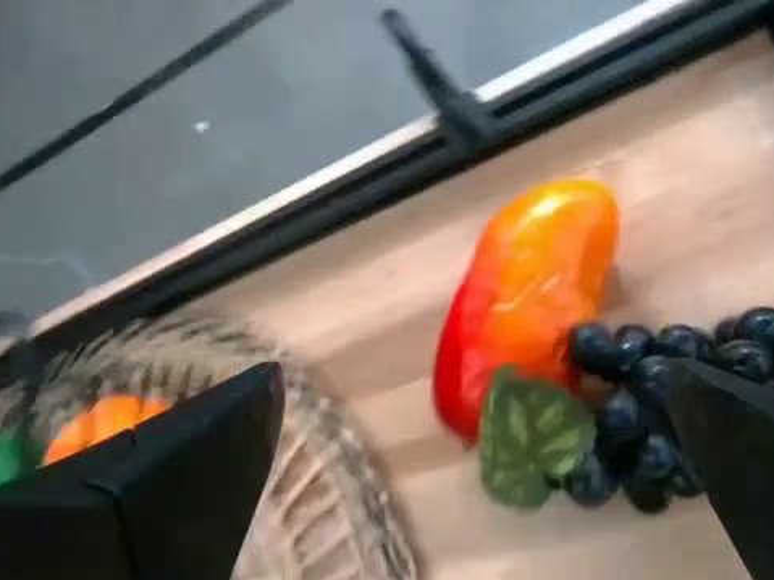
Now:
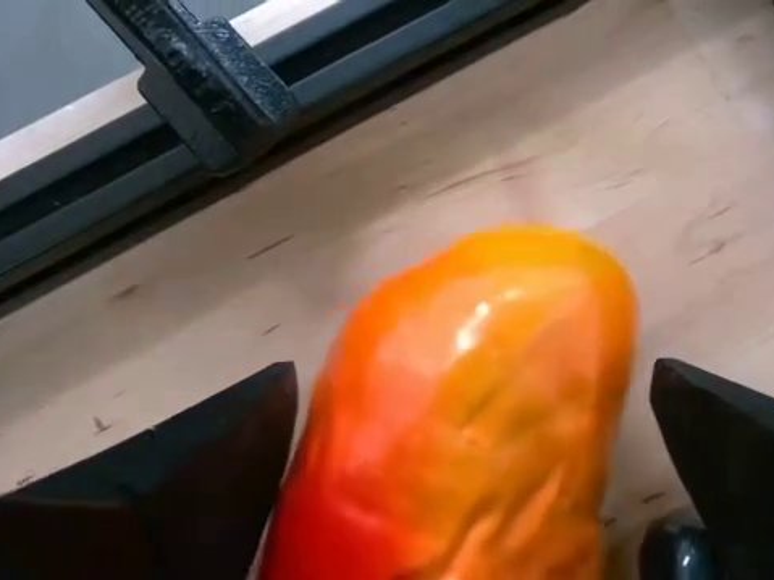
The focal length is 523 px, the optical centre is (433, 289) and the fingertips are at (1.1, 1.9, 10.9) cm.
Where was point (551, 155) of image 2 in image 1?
[631, 160]
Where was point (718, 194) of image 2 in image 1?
[733, 185]
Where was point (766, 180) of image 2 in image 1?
[767, 177]
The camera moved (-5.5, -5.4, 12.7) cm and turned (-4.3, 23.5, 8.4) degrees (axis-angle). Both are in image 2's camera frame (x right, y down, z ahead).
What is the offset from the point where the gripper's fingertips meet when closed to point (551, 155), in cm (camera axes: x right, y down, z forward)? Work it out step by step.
Match in image 1: (631, 160)
Lens distortion: small
Corrected for the turn = (631, 160) rotated by (4.3, -23.5, -8.4) degrees = (387, 115)
Parallax in x = 387 - 551 = -164 px
Pixels from centre = 387 - 433 = -46 px
Depth = (focal length * move right - pixels from centre * move ahead) / parallax = (523 * (-5.5) - (-46) * 12.7) / (-164) = (-2876.5 - (-584.2)) / (-164) = -2292.3 / (-164) = 14.0 cm
Right of the camera = (x - centre x) * depth / focal length = (551 - 433) * 14.0 / 523 = 3.2 cm
Down from the camera = (y - centre y) * depth / focal length = (155 - 289) * 14.0 / 523 = -3.6 cm
Offset = (right, down, depth) - fingertips = (3.2, -3.6, 14.0) - (1.1, 1.9, 10.9) = (2.1, -5.5, 3.1) cm
Is that point where the fingertips would close? no
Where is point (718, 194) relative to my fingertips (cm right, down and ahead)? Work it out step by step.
Match in image 1: (733, 185)
Lens distortion: small
Corrected for the turn = (733, 185) rotated by (4.3, -23.5, -8.4) degrees = (476, 135)
Parallax in x = 476 - 718 = -242 px
Pixels from centre = 476 - 433 = 43 px
Depth = (focal length * move right - pixels from centre * move ahead) / parallax = (523 * (-5.5) - 43 * 12.7) / (-242) = (-2876.5 - 546.1) / (-242) = -3422.6 / (-242) = 14.1 cm
Right of the camera = (x - centre x) * depth / focal length = (718 - 433) * 14.1 / 523 = 7.7 cm
Down from the camera = (y - centre y) * depth / focal length = (194 - 289) * 14.1 / 523 = -2.6 cm
Offset = (right, down, depth) - fingertips = (7.7, -2.6, 14.1) - (1.1, 1.9, 10.9) = (6.6, -4.5, 3.2) cm
Is that point where the fingertips would close? no
